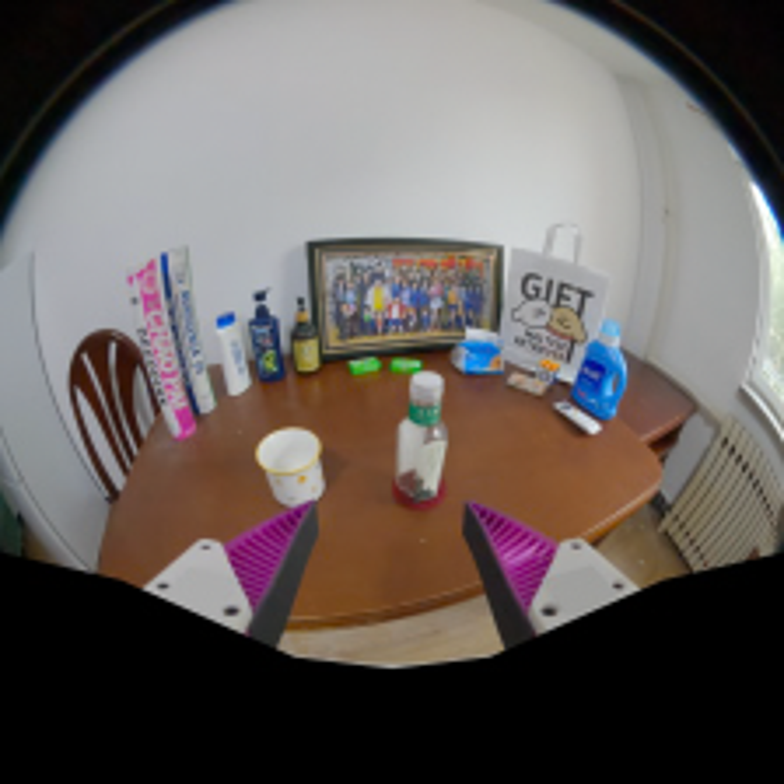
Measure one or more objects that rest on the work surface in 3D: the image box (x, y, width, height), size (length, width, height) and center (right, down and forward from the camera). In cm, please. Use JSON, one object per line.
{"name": "clear glass bottle", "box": [396, 371, 52, 133], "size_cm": [6.2, 3.7, 21.3], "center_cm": [3.7, 8.3, 39.4]}
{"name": "white cup", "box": [256, 427, 70, 81], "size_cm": [10.0, 9.4, 9.4], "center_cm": [-14.9, 12.1, 44.2]}

